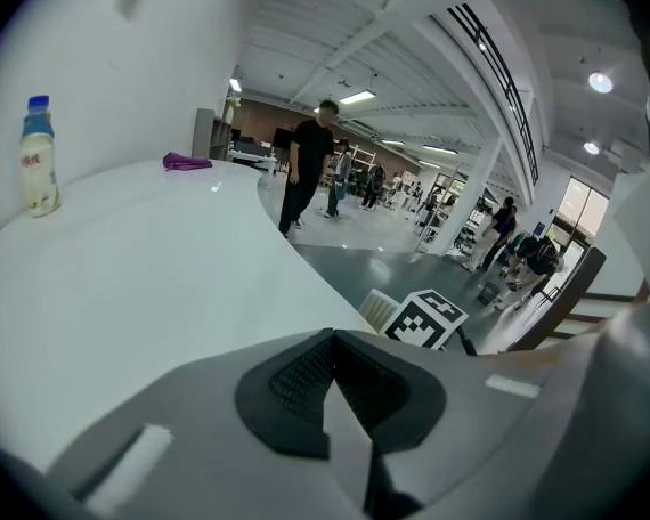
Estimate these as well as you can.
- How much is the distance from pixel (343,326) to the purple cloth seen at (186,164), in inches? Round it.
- 26 inches
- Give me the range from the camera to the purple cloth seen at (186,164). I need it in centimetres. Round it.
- 43 centimetres
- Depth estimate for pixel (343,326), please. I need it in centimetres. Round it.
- 17 centimetres
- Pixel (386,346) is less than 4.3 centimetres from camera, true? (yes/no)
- no
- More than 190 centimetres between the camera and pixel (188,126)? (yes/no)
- no
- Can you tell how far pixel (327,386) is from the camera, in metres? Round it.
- 0.10 metres
